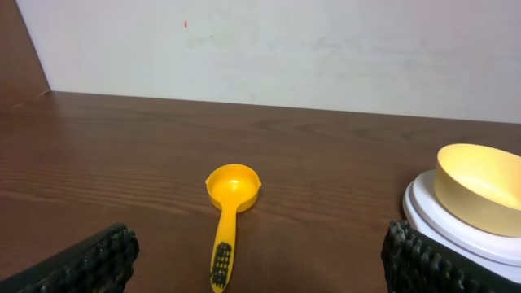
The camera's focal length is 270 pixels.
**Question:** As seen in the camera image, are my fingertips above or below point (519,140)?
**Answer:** The fingertips appear below point (519,140) in the camera image.

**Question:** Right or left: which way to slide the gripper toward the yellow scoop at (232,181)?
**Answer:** Hmm, left.

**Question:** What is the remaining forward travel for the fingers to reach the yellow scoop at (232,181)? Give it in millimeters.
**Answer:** Around 223 millimeters to go.

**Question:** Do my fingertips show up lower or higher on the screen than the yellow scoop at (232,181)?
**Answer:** In the picture, the fingertips appear lower than the yellow scoop at (232,181).

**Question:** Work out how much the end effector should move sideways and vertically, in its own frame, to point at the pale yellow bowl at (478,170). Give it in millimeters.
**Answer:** Shift 266 millimeters right and 97 millimeters down.

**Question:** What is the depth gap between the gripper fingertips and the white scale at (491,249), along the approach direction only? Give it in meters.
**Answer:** The white scale at (491,249): 0.112 meters.

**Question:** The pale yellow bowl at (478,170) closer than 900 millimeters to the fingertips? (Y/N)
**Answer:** Y

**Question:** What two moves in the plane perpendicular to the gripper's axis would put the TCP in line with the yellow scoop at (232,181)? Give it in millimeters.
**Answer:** Move 40 millimeters left and 123 millimeters down.

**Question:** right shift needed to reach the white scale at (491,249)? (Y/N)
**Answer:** Y

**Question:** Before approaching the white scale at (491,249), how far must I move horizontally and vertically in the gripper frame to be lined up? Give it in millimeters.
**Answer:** Move the gripper 220 millimeters right and 127 millimeters down.

